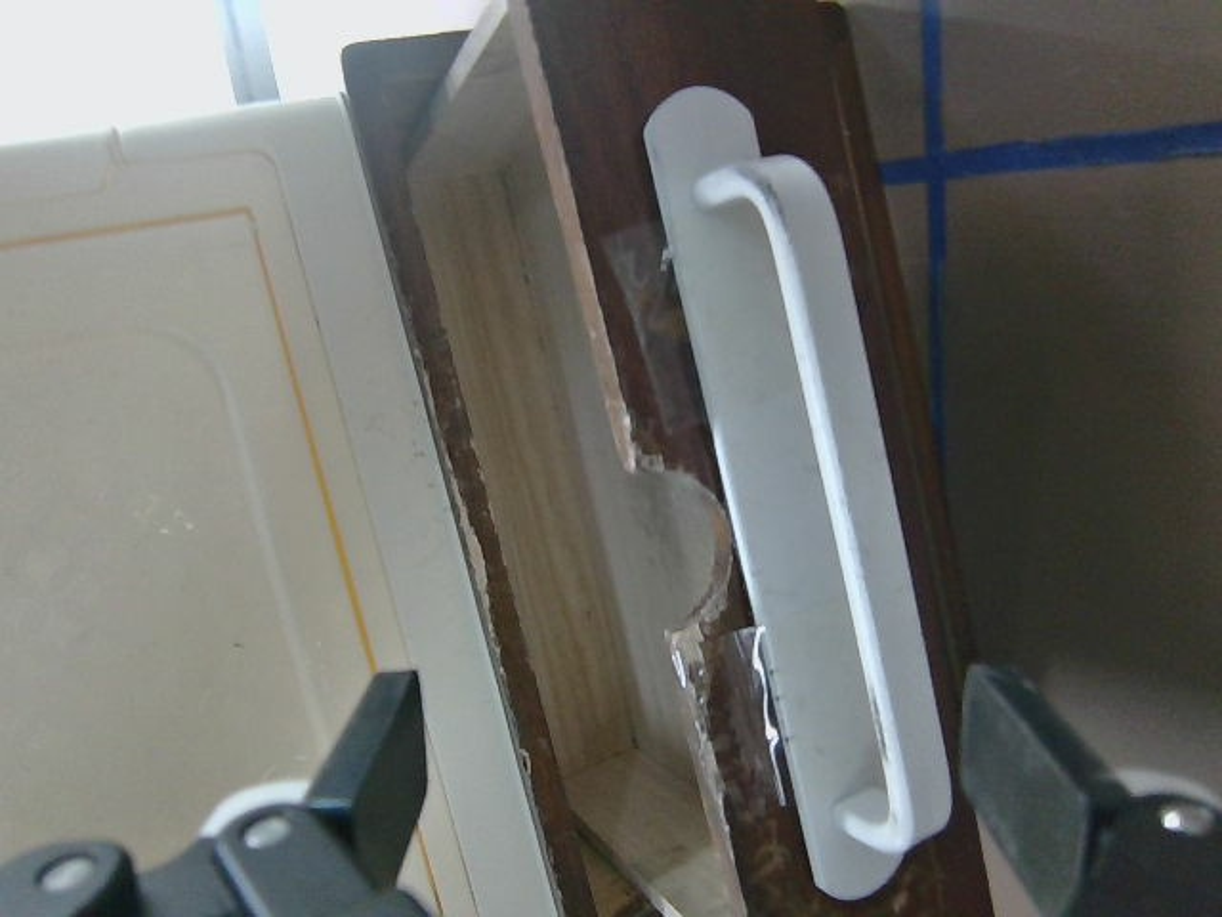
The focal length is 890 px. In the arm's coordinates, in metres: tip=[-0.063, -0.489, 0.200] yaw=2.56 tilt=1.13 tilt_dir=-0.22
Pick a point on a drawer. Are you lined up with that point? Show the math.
Drawer: pixel (499, 132)
Going straight down, the gripper lands: right of the picture
Gap right in the picture: about -0.219 m
Gap up in the picture: about 0.053 m
Picture right, in the arm's axes = (cos(yaw), sin(yaw)) = (cos(2.56), sin(2.56)) = (-0.836, 0.549)
Picture up, in the arm's axes = (-sin(yaw), cos(yaw)) = (-0.549, -0.836)
Move = gap right * picture right + gap up * picture up = -0.219 * (-0.836, 0.549) + 0.053 * (-0.549, -0.836) = (0.154, -0.165) m
New position = tip + move = (-0.063, -0.489) + (0.154, -0.165) = (0.091, -0.654) m
Length of the move = sqrt(0.154^2 + (-0.165)^2) = 0.226 m
Lined up (within 0.02 m)? 0.226 >= 0.02, so no
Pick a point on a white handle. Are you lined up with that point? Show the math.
White handle: pixel (778, 459)
Going straight down, the gripper lands: right of the picture
Gap right in the picture: about -0.044 m
Gap up in the picture: about 0.008 m
Picture right, in the arm's axes = (cos(yaw), sin(yaw)) = (cos(2.56), sin(2.56)) = (-0.836, 0.549)
Picture up, in the arm's axes = (-sin(yaw), cos(yaw)) = (-0.549, -0.836)
Move = gap right * picture right + gap up * picture up = -0.044 * (-0.836, 0.549) + 0.008 * (-0.549, -0.836) = (0.032, -0.031) m
New position = tip + move = (-0.063, -0.489) + (0.032, -0.031) = (-0.031, -0.520) m
Length of the move = sqrt(0.032^2 + (-0.031)^2) = 0.045 m
Lined up (within 0.02 m)? 0.045 >= 0.02, so no
